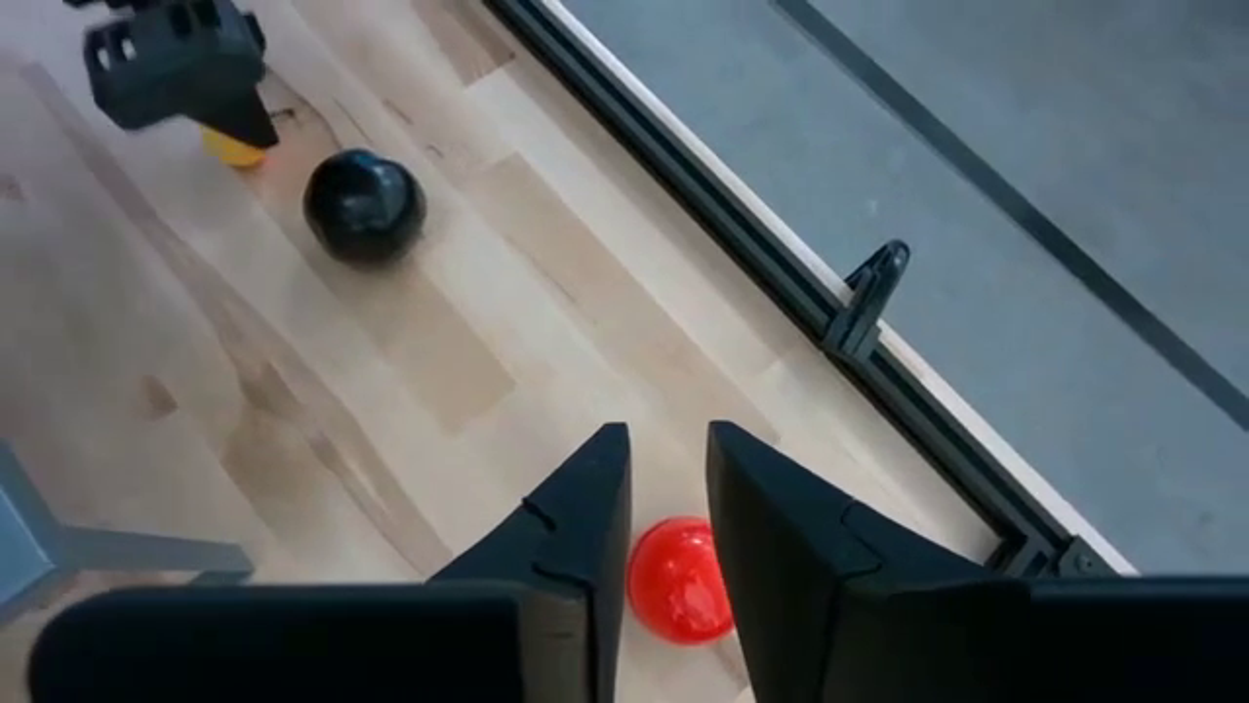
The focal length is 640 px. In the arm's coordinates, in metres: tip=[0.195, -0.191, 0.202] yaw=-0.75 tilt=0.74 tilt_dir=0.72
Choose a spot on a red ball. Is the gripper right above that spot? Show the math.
Red ball: pixel (680, 582)
Where the gripper would land: (603, 547)
Error right in the picture ≈ 0.031 m
Error up in the picture ≈ -0.017 m
Picture right, in the arm's axes = (cos(yaw), sin(yaw)) = (cos(-0.75), sin(-0.75)) = (0.732, -0.682)
Picture up, in the arm's axes = (-sin(yaw), cos(yaw)) = (0.682, 0.732)
Move = error right * picture right + error up * picture up = 0.031 * (0.732, -0.682) + (-0.017) * (0.682, 0.732) = (0.011, -0.034) m
Goal = tip + move = (0.195, -0.191) + (0.011, -0.034) = (0.206, -0.225) m
Length of the move = sqrt(0.011^2 + (-0.034)^2) = 0.036 m
Lined up (within 0.02 m)? 0.036 >= 0.02, so no
